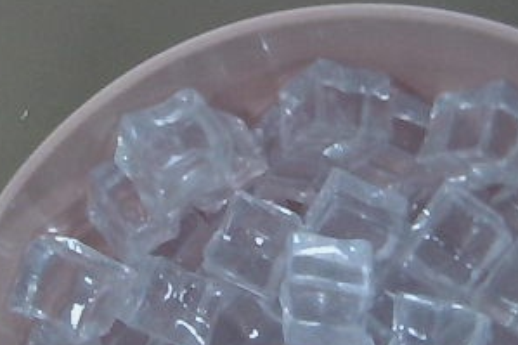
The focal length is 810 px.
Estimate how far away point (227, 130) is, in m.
0.211
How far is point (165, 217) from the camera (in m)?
0.212
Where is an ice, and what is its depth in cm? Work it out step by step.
Pixel: (75, 288)
Edges: (21, 266), (125, 308)
Size in the image = sqrt((125 - 21)^2 + (308 - 266)^2) = 112 px
Actual size: about 3.0 cm
Distance from the camera = focal length * actual size / size in the image = 810 * 3.0 / 112 = 21.7 cm
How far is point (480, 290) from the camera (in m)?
0.211
